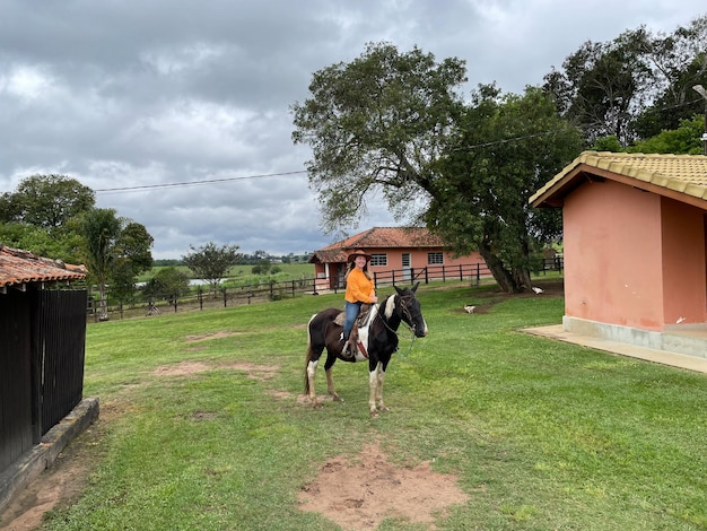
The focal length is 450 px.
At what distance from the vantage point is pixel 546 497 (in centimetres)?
352

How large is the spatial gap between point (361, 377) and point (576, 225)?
6669 millimetres

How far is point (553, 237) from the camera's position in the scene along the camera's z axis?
20.5m

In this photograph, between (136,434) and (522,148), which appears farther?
(522,148)

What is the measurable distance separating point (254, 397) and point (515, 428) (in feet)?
12.1

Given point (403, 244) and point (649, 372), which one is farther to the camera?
point (403, 244)

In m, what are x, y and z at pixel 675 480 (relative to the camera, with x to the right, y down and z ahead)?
(2.66, 1.78, 3.72)

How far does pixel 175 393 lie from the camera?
709 centimetres

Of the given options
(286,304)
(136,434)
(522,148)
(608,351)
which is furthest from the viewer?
(286,304)

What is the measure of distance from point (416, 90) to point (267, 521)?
1757 cm

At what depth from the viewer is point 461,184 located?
18469mm

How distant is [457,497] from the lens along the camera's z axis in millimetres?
3592

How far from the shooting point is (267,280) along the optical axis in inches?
1700

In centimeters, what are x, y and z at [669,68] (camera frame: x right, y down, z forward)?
(2266, -1415, 3228)

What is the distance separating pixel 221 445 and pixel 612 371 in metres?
6.08

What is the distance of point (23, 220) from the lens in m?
41.2

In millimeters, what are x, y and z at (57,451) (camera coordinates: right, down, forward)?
(-3198, 2004, 4852)

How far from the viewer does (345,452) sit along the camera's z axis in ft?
14.9

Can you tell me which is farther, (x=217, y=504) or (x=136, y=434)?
(x=136, y=434)

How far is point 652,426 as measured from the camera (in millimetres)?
4887

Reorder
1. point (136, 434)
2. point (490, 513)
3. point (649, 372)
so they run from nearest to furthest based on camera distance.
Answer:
point (490, 513), point (136, 434), point (649, 372)

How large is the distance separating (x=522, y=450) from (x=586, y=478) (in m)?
0.68

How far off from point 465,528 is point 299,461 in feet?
5.78
